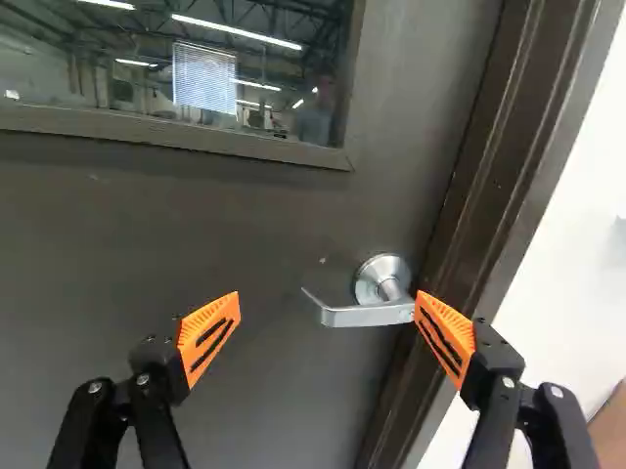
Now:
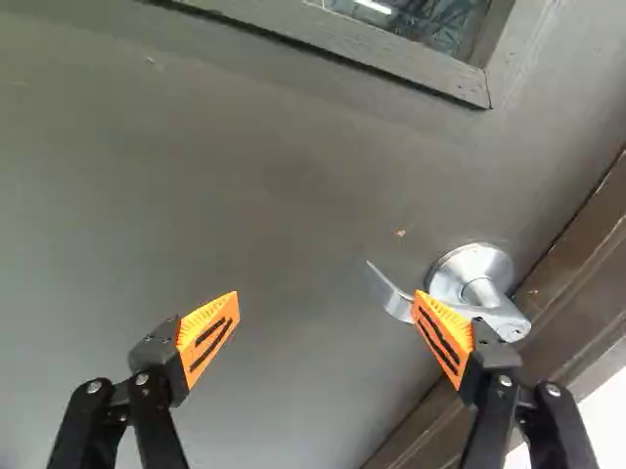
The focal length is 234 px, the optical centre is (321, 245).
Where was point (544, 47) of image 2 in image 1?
[376, 126]
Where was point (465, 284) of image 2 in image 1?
[378, 286]
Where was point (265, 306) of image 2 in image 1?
[228, 344]
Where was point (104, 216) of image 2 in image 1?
[68, 302]
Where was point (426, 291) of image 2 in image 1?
[354, 298]
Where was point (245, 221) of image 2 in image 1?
[197, 278]
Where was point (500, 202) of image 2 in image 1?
[382, 225]
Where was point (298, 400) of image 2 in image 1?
[278, 421]
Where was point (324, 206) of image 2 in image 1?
[258, 254]
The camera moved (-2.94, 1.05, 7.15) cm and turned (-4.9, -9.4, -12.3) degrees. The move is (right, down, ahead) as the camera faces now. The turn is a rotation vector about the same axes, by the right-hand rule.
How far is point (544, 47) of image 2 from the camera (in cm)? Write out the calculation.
Same point in image 1: (376, 126)
Lens distortion: too large to triangulate
Depth by eye ≈ 15.7 cm
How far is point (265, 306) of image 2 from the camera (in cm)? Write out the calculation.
Same point in image 1: (228, 344)
Lens distortion: small
With the camera's turn undone = (228, 344) rotated by (4.9, 9.4, 12.3) degrees = (257, 301)
Parallax in x = 257 - 265 = -8 px, too small to triangulate
Depth by eye ≈ 26.4 cm
